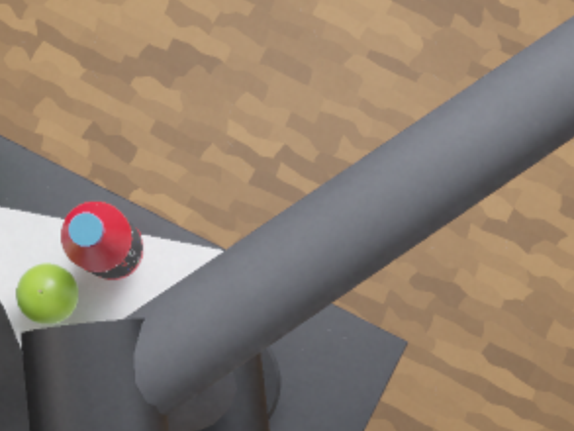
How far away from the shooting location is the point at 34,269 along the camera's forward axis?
1171mm

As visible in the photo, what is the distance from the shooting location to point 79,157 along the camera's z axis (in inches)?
80.54

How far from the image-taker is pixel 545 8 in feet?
6.841

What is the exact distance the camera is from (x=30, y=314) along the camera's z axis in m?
1.165

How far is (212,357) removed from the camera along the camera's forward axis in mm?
803

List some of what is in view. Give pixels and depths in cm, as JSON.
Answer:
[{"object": "bottle", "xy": [102, 241], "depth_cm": 106.8}]

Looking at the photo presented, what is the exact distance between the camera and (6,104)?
2057 millimetres
